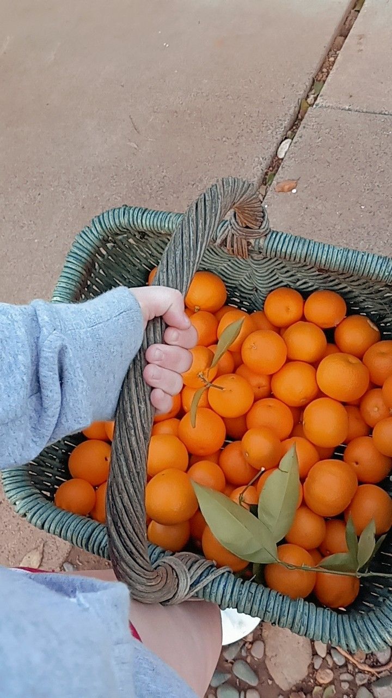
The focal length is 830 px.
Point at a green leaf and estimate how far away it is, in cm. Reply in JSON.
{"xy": [280, 497], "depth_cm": 73.8}
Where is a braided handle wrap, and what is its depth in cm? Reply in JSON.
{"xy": [138, 404], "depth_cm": 68.5}
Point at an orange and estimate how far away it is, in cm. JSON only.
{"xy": [330, 487], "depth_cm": 81.9}
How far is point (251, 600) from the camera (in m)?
0.719
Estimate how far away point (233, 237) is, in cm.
91.1
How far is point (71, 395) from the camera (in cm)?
67.9
